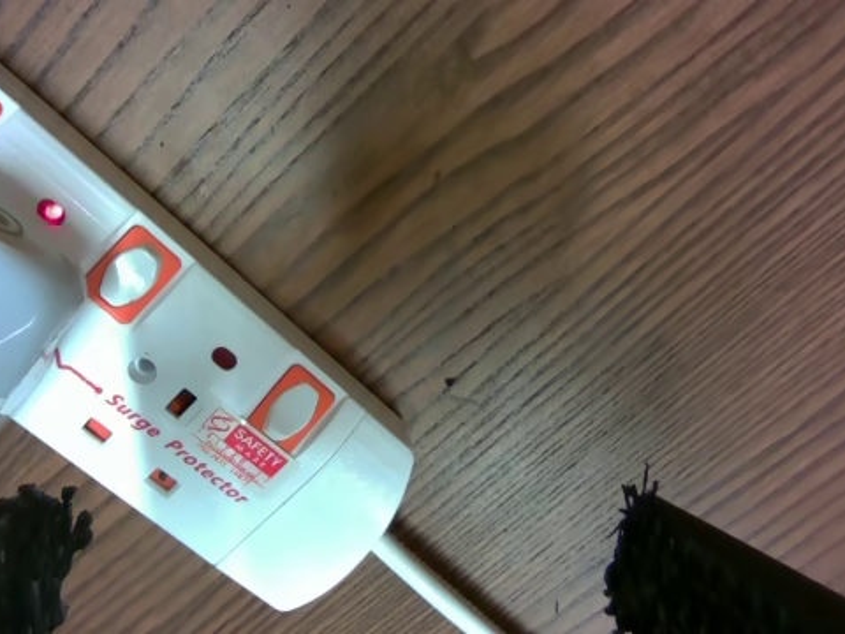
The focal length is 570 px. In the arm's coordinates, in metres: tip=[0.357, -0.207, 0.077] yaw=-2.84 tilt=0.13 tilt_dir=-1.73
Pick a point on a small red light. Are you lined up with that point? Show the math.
Small red light: at (51, 212)
Where the gripper would land: (335, 360)
Gap right in the picture ≈ -0.068 m
Gap up in the picture ≈ 0.044 m
Picture right, in the arm's axes = (cos(yaw), sin(yaw)) = (cos(-2.84), sin(-2.84)) = (-0.955, -0.297)
Picture up, in the arm's axes = (-sin(yaw), cos(yaw)) = (0.297, -0.955)
Move = gap right · picture right + gap up · picture up = -0.068 · (-0.955, -0.297) + 0.044 · (0.297, -0.955) = (0.078, -0.022) m
Goal = tip + move = (0.357, -0.207) + (0.078, -0.022) = (0.435, -0.229) m
Length of the move = √(0.078² + (-0.022)²) = 0.081 m
Lined up (within 0.02 m)? 0.081 ≥ 0.02, so no
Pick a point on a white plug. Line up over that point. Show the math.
White plug: at (11, 291)
Where the gripper would land: (335, 360)
Gap right in the picture ≈ -0.064 m
Gap up in the picture ≈ 0.033 m
Picture right, in the arm's axes = (cos(yaw), sin(yaw)) = (cos(-2.84), sin(-2.84)) = (-0.955, -0.297)
Picture up, in the arm's axes = (-sin(yaw), cos(yaw)) = (0.297, -0.955)
Move = gap right · picture right + gap up · picture up = -0.064 · (-0.955, -0.297) + 0.033 · (0.297, -0.955) = (0.071, -0.013) m
Goal = tip + move = (0.357, -0.207) + (0.071, -0.013) = (0.428, -0.220) m
Length of the move = √(0.071² + (-0.013)²) = 0.072 m
Lined up to begin with (within 0.02 m)? 0.072 ≥ 0.02, so no
